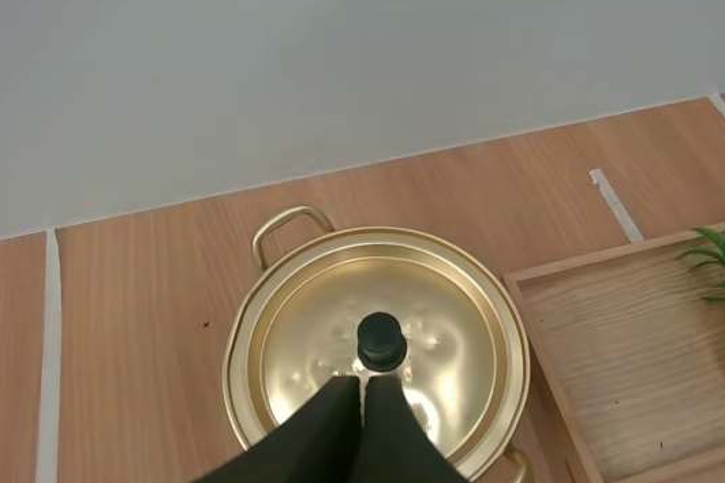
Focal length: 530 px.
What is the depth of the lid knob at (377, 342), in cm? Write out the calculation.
True size: about 2.7 cm
Edges: (357, 342), (406, 342)
Size in pixels = 406 - 357 = 49 px
Distance = focal length * true size / size in pixels = 530 * 2.7 / 49 = 29.2 cm
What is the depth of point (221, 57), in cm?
33.8
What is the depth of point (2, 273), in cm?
39.6
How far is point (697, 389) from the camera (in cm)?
36.0
